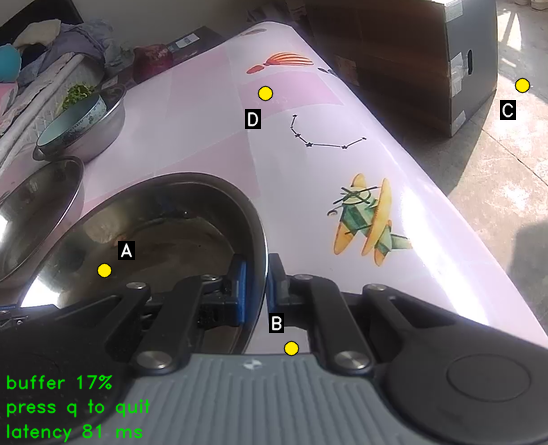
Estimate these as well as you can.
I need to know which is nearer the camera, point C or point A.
Point A.
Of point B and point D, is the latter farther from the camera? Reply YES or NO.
YES.
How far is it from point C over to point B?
~124.8 centimetres.
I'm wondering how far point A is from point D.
~24.0 centimetres.
